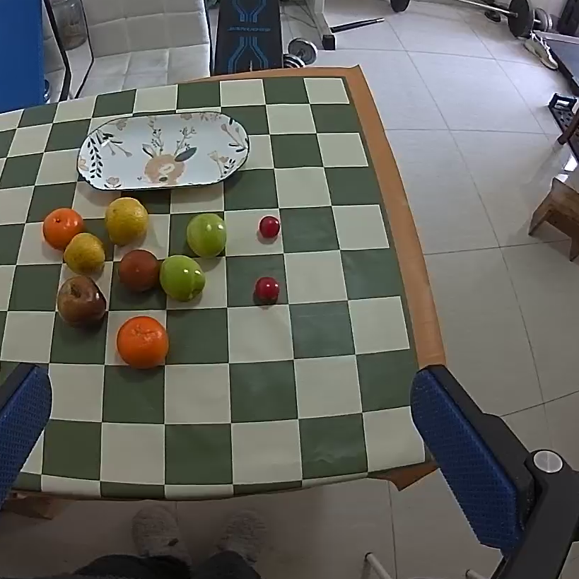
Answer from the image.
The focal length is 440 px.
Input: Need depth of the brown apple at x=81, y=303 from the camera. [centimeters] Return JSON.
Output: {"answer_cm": 51}
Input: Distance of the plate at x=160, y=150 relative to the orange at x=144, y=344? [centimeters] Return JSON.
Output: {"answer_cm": 33}
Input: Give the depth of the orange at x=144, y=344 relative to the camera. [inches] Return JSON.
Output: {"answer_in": 19}
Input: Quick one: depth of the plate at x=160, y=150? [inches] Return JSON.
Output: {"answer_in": 27}
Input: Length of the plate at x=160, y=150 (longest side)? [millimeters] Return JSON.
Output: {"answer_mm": 275}
